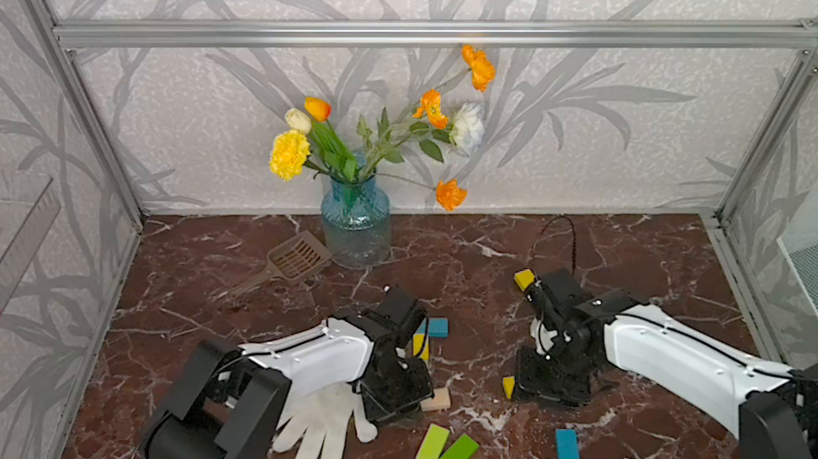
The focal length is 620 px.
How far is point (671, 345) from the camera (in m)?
0.59
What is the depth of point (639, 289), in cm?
111.7
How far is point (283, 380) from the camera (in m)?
0.54
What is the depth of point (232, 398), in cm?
57.1
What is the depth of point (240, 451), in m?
0.51
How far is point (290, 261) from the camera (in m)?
1.16
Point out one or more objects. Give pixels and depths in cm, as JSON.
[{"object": "lime green block", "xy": [435, 438], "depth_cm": 92.5}, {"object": "blue glass vase", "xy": [358, 239], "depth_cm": 106.5}, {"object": "dark green block", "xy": [457, 456], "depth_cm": 90.7}]
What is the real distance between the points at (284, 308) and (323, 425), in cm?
24.1
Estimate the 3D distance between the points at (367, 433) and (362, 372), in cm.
25.7
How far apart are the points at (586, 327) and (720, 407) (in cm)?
17.0
